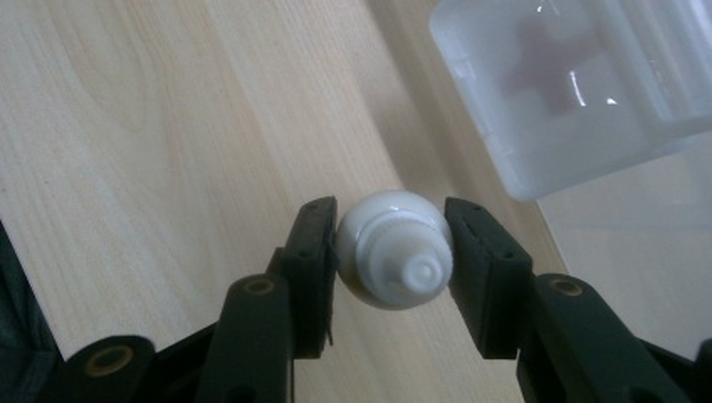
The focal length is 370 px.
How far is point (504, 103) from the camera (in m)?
0.117
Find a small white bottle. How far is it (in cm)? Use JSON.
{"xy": [393, 239], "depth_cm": 7.8}
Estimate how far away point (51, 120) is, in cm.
15.0
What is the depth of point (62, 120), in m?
0.151
